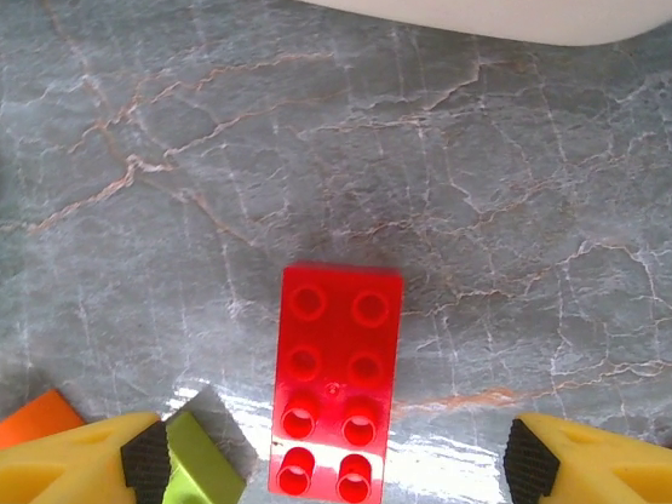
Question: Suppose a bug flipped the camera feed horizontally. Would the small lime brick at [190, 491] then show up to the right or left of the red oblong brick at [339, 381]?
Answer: right

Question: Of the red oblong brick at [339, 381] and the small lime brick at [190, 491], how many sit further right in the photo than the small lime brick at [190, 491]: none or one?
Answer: one

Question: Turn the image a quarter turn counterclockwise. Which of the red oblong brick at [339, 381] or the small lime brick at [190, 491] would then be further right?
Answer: the small lime brick

